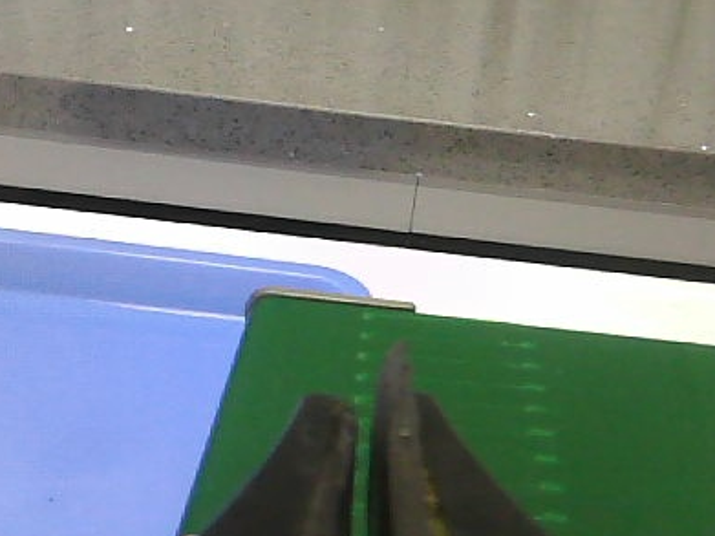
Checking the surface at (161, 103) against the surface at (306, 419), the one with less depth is the surface at (306, 419).
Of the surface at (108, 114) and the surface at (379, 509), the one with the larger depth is the surface at (108, 114).
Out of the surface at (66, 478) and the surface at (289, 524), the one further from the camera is the surface at (66, 478).
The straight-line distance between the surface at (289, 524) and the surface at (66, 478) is 36 cm.
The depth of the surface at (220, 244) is 60 cm.
